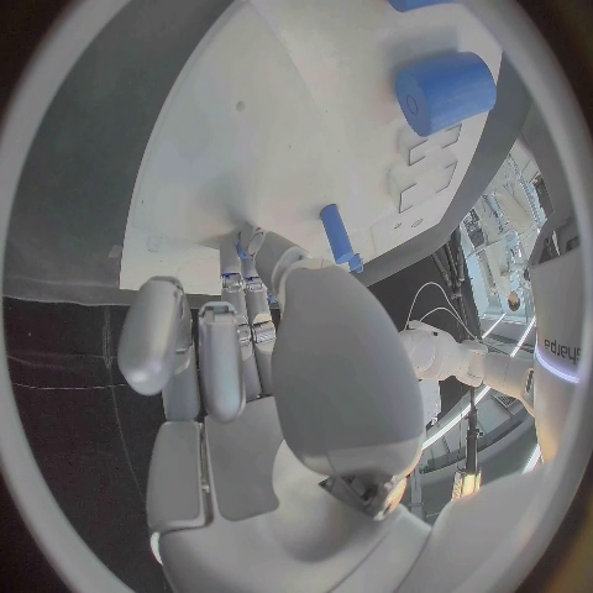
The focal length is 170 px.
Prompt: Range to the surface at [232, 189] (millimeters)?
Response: 99mm.

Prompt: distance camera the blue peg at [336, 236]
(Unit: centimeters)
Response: 12cm.

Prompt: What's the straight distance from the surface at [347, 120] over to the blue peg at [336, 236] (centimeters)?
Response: 7cm.

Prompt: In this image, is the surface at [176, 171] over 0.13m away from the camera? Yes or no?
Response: No.

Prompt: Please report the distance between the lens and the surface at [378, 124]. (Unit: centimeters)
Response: 8cm.

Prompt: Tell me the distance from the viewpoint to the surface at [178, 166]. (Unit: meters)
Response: 0.07m.

